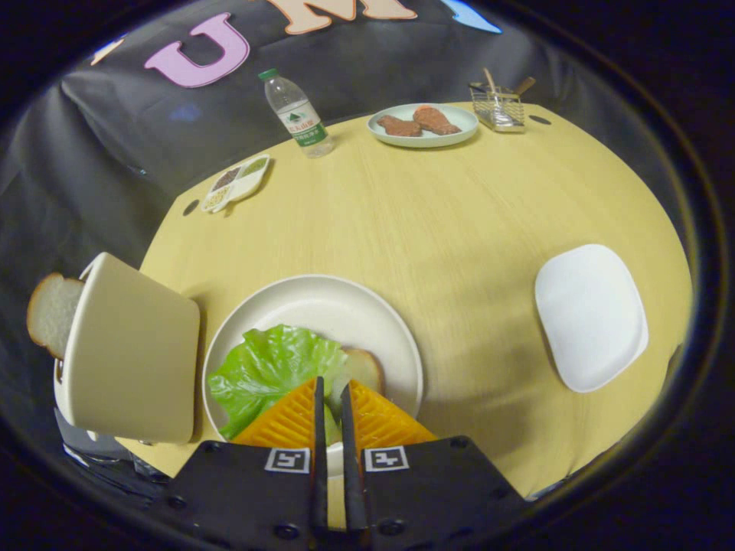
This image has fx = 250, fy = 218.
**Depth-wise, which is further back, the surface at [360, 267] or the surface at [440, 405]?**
the surface at [360, 267]

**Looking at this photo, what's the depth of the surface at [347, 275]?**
approximately 26.5 centimetres

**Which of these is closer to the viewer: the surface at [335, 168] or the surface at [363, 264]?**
the surface at [363, 264]

